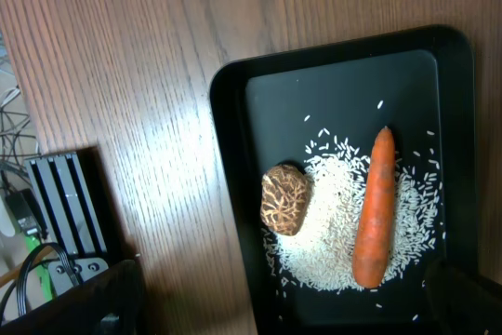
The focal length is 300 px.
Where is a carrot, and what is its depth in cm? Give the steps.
Position in the image: (374, 233)
Endpoints: (366, 286), (388, 129)
Apparent span = sqrt((388 - 366)**2 + (286 - 129)**2) = 159 px
Actual span ~ 13.4 cm
Depth = focal length * actual span / apparent span = 300 * 13.4 / 159 = 25.3 cm
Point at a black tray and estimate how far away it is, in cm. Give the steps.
Position in the image: (405, 68)
Endpoints: (234, 213), (474, 170)
Apparent span = sqrt((474 - 234)**2 + (213 - 170)**2) = 244 px
Actual span ~ 18.8 cm
Depth = focal length * actual span / apparent span = 300 * 18.8 / 244 = 23.1 cm
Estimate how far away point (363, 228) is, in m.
0.252
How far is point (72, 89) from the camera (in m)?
0.286
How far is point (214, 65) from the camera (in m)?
0.261
